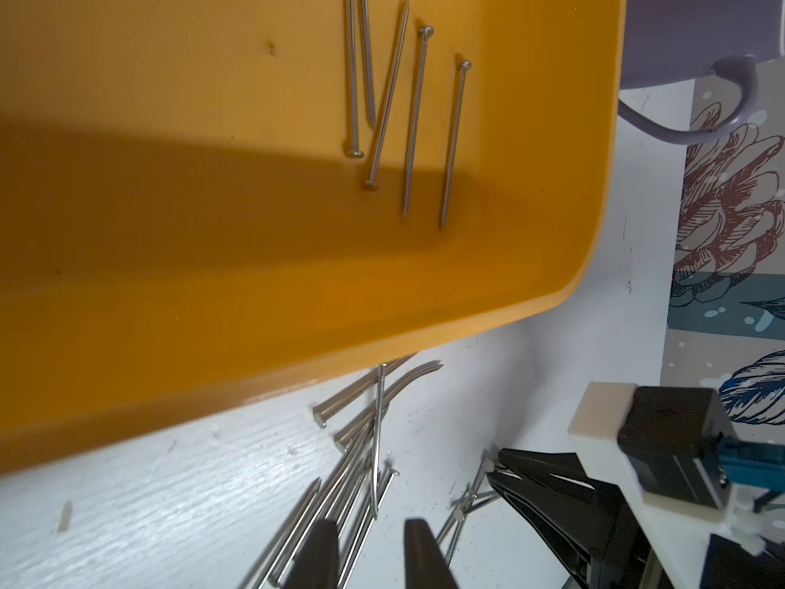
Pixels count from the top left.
[request] How far to go forward till I'm level with the shallow yellow plastic storage box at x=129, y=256? Answer in a sentence.
[reply] The forward offset of the shallow yellow plastic storage box from the gripper's fingertips along the approach axis is 3.7 cm.
[request] Is the shallow yellow plastic storage box positioned to the left or right of the gripper in this frame? Answer in a sentence.
[reply] Compared with the jaws, the shallow yellow plastic storage box is off to the left.
[request] Please tell me how far I should go up or down in the tool frame to center on the shallow yellow plastic storage box. Answer in a sentence.
[reply] To line the gripper up with the shallow yellow plastic storage box in its own frame, it must move 5.7 cm up.
[request] What is the remaining forward travel for the fingers to reach the nail at x=464, y=65? Answer in a sentence.
[reply] In the gripper's forward direction, the gap from the tips to the nail at x=464, y=65 measures 14.7 cm.
[request] Where is the lilac mug left-right relative to the gripper fingers, and how far? Answer in a sentence.
[reply] The left/right gap between the gripper fingers and the lilac mug measures 16.7 cm to the right.
[request] Moving forward 7 cm along where it's aimed, does the hand stay short of the lilac mug? Return a boolean.
[reply] True
[request] To have my jaws aim straight at the nail at x=464, y=65, which way in my camera view: up or down? Answer in a sentence.
[reply] In this camera frame, the fingers aim at the nail at x=464, y=65 once they move up.
